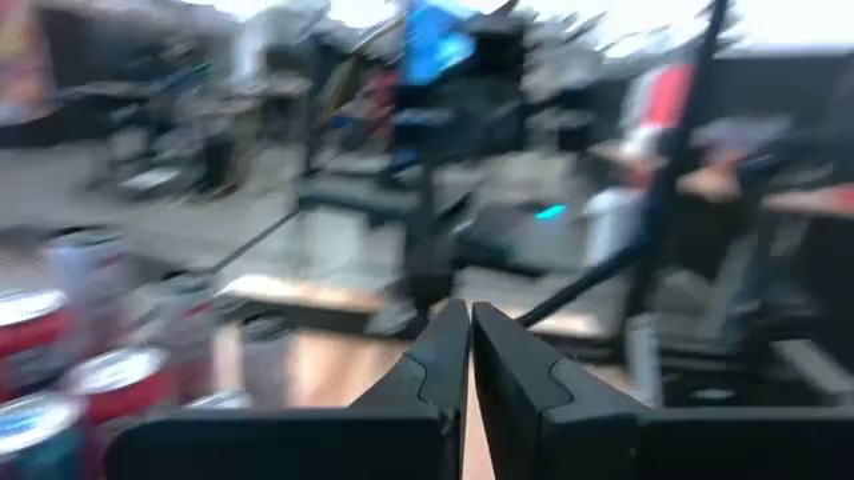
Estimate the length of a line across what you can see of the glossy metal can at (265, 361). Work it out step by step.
Actual size ≈ 3.6 cm
Edges: (243, 361), (283, 361)
Apparent size = 283 − 243 = 40 px
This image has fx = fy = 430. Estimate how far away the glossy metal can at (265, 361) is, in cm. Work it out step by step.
Depth = focal length × actual size ÷ apparent size = 430 × 3.6 ÷ 40 = 38.7 cm
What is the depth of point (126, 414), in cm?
31.9
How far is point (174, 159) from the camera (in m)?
4.434
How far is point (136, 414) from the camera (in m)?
0.324
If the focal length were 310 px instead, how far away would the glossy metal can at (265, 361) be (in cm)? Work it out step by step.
Depth = focal length × actual size ÷ apparent size = 310 × 3.6 ÷ 40 = 27.9 cm
